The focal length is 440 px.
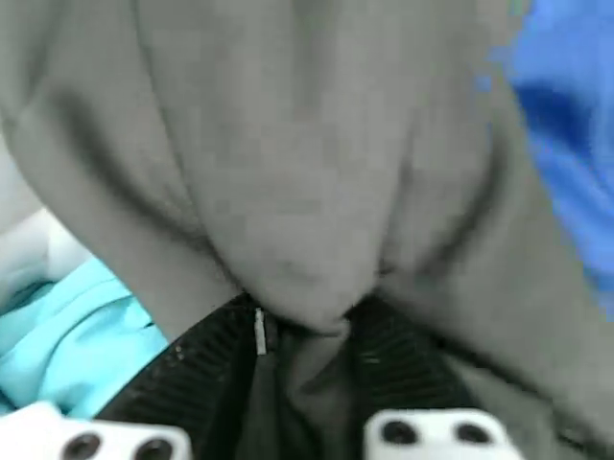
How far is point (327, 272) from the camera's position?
0.378 feet

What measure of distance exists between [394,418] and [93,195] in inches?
3.96

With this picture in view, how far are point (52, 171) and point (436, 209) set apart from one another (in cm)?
11.1

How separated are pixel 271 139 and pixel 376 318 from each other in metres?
0.055

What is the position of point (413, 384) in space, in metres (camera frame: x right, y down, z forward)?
(0.023, 0.031, 0.085)

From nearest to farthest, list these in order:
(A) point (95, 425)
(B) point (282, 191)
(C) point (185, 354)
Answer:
1. (A) point (95, 425)
2. (C) point (185, 354)
3. (B) point (282, 191)

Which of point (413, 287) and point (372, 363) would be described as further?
point (413, 287)

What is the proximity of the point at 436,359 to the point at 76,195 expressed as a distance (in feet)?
0.348

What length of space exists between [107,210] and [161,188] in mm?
16

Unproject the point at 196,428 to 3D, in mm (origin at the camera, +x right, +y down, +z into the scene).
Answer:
(-18, 36, 77)

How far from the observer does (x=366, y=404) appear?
8.1cm

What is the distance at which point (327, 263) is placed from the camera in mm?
115

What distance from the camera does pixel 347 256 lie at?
11.7 cm

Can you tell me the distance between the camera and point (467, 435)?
0.240ft

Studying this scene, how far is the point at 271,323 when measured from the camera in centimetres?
11.9

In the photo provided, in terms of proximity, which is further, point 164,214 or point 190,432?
point 164,214

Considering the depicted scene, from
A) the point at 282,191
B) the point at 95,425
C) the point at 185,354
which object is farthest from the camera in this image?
the point at 282,191

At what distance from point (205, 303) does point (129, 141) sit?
0.053 metres

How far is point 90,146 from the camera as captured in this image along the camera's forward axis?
0.130 m

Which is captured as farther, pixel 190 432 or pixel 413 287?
pixel 413 287

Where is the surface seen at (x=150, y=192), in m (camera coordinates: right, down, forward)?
(-0.043, -0.009, 0.128)

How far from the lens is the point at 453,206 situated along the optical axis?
0.125 meters

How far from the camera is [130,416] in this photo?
0.079m
